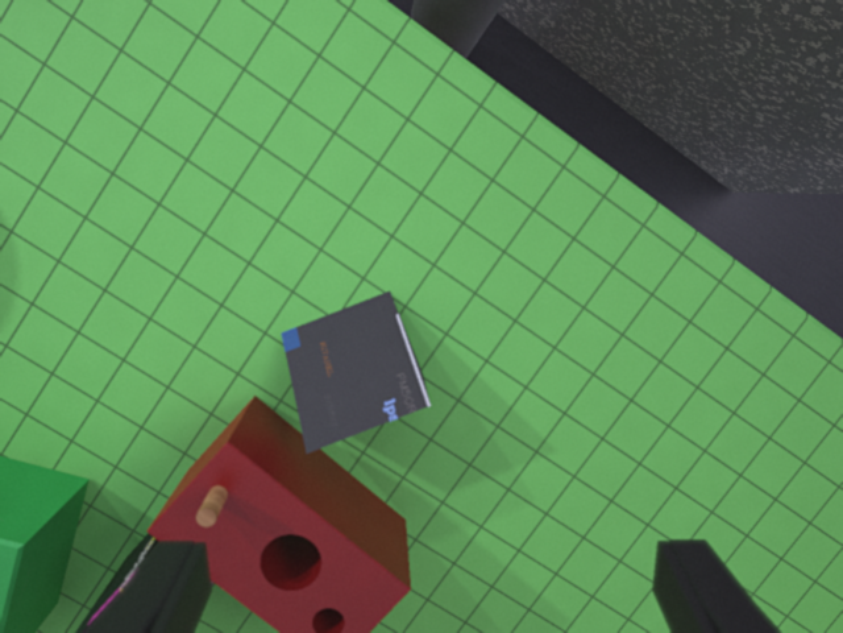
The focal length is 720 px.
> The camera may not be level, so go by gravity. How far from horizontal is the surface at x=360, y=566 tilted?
0°
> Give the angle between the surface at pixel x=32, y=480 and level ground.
90°
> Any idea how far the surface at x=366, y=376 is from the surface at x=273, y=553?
2.6 in
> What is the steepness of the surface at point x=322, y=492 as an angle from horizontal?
90°
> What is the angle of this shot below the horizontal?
79°
